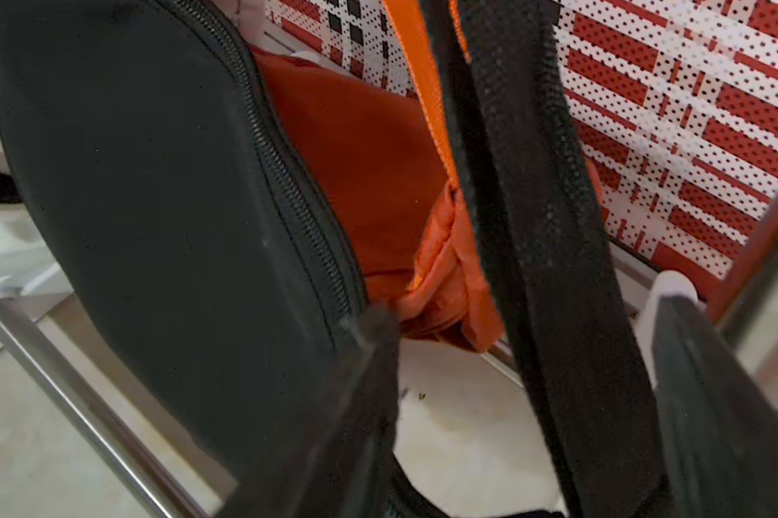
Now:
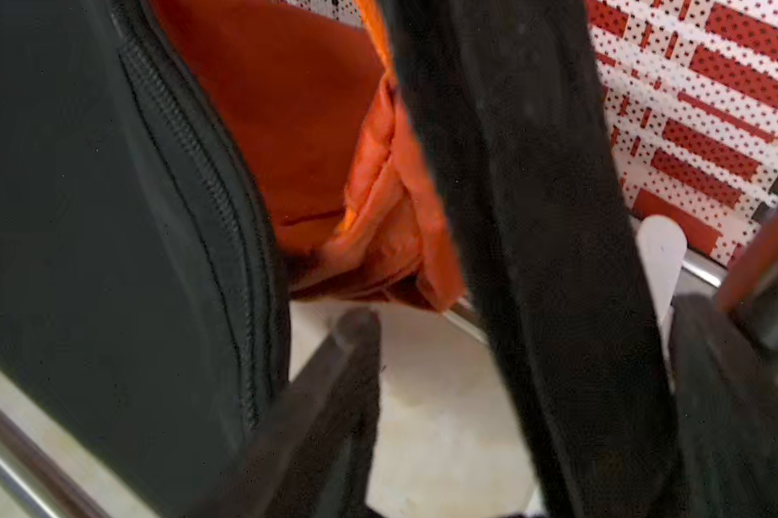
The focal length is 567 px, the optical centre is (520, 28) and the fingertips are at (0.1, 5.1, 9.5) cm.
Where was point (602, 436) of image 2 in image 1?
[602, 454]
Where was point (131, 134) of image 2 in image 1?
[262, 209]
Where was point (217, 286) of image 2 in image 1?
[327, 330]
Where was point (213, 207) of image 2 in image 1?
[324, 269]
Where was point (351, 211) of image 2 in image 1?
[419, 275]
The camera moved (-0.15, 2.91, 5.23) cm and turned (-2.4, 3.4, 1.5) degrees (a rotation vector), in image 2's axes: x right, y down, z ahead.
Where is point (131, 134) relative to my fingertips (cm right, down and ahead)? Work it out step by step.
Same point in image 1: (262, 209)
Lens distortion: small
Without the rotation = (262, 209) rotated by (2.4, -3.4, -1.5) degrees = (229, 195)
Parallax in x = 229 − 131 = 98 px
Pixels from centre = 229 − 520 = -291 px
Depth = (focal length × move right − pixels from centre × move ahead) ÷ parallax = (567 × (-0.15) − (-291) × 5.23) ÷ 98 = (-85.05 − (-1521.93)) ÷ 98 = 1436.88 ÷ 98 = 14.7 cm
Right of the camera = (x − centre x) × depth ÷ focal length = (131 − 520) × 14.7 ÷ 567 = -10.1 cm
Down from the camera = (y − centre y) × depth ÷ focal length = (134 − 28) × 14.7 ÷ 567 = 2.7 cm
From the fingertips = (right, down, depth) − fingertips = (-10.1, 2.7, 14.7) − (0.1, 5.1, 9.5) = (-10.2, -2.4, 5.2) cm
Would closing now pinch that exact spot? no
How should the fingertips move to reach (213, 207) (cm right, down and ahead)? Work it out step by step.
Same point in image 1: (324, 269)
Lens distortion: small
Without the rotation = (324, 269) rotated by (2.4, -3.4, -1.5) degrees = (295, 252)
Parallax in x = 295 − 213 = 82 px
Pixels from centre = 295 − 520 = -225 px
Depth = (focal length × move right − pixels from centre × move ahead) ÷ parallax = (567 × (-0.15) − (-225) × 5.23) ÷ 82 = (-85.05 − (-1176.75)) ÷ 82 = 1091.7 ÷ 82 = 13.3 cm
Right of the camera ≈ -7.2 cm
Down from the camera ≈ 4.0 cm
From the fingertips = (right, down, depth) − fingertips = (-7.2, 4.0, 13.3) − (0.1, 5.1, 9.5) = (-7.3, -1.1, 3.8) cm
Would closing now pinch that exact spot? no
